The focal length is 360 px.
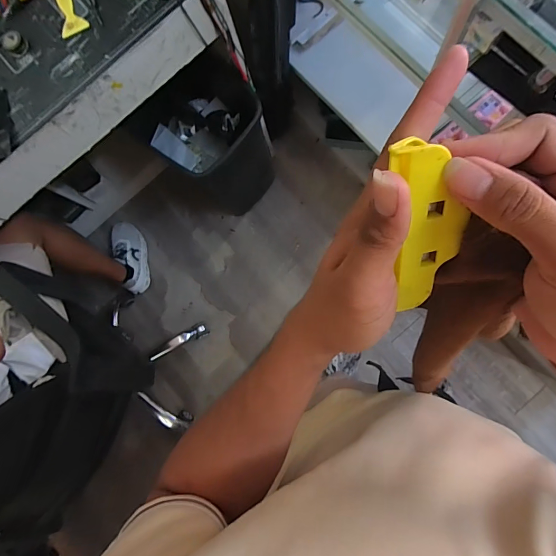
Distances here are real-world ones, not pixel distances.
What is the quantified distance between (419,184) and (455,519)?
0.613ft

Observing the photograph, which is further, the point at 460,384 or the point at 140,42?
the point at 460,384

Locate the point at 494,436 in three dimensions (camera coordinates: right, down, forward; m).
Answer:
(0.198, 0.145, 0.325)

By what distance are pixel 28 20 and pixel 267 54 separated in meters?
0.564

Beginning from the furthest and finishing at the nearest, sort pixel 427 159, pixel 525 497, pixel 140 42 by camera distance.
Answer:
1. pixel 140 42
2. pixel 525 497
3. pixel 427 159

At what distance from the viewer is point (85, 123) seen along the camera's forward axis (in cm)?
75.5

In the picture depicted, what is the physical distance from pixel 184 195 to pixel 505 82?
3.534 feet

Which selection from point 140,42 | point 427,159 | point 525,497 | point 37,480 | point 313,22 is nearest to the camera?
point 427,159

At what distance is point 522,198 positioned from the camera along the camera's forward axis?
0.149 meters

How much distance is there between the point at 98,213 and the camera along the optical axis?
1.403 m

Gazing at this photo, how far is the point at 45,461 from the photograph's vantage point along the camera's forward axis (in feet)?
2.545

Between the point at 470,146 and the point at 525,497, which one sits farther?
the point at 525,497

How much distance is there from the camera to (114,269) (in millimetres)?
1326

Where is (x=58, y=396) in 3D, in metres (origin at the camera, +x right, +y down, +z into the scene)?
(-0.427, 0.232, 0.742)

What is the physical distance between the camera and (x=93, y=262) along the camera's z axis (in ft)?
4.058

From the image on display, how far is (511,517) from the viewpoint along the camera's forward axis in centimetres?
20.8

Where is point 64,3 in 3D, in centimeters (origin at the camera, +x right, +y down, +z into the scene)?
(-41.0, -53.0, 71.7)

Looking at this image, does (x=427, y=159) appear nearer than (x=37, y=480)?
Yes

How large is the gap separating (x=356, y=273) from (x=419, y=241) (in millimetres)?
42

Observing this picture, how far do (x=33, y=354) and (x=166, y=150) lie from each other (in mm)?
695

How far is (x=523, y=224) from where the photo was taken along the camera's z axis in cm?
15.0

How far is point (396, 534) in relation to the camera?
0.189 metres

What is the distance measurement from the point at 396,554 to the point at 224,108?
1215 mm
